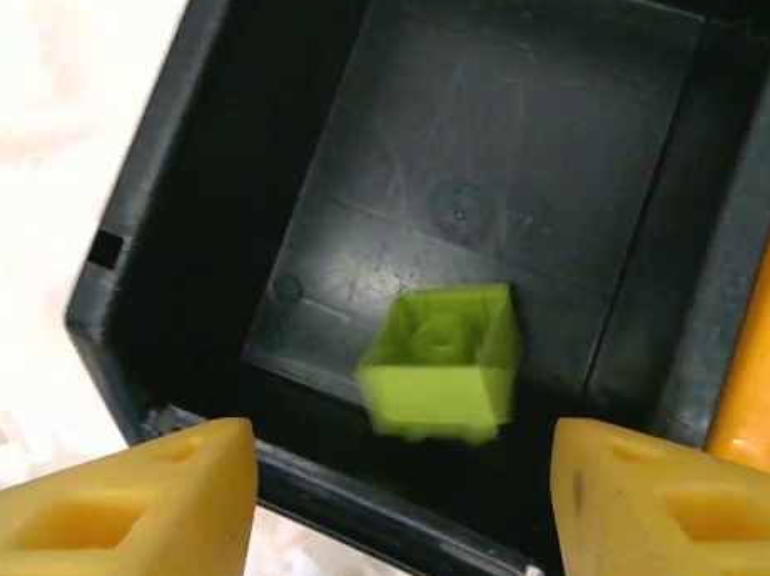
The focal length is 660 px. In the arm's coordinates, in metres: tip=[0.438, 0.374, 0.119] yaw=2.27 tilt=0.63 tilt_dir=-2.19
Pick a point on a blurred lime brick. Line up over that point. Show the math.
Blurred lime brick: at (441, 361)
Going straight down, the gripper lands at: (448, 395)
Error right in the image ≈ -0.002 m
Error up in the image ≈ 0.007 m
Image right, in the arm's axes = (cos(yaw), sin(yaw)) = (cos(2.27), sin(2.27)) = (-0.644, 0.765)
Image up, in the arm's axes = (-sin(yaw), cos(yaw)) = (-0.765, -0.644)
Move = error right · image right + error up · image up = -0.002 · (-0.644, 0.765) + 0.007 · (-0.765, -0.644) = (-0.004, -0.006) m
Goal = tip + move = (0.438, 0.374) + (-0.004, -0.006) = (0.434, 0.368) m
Length of the move = √((-0.004)² + (-0.006)²) = 0.007 m
Lined up already (within 0.02 m)? 0.007 < 0.02, so yes
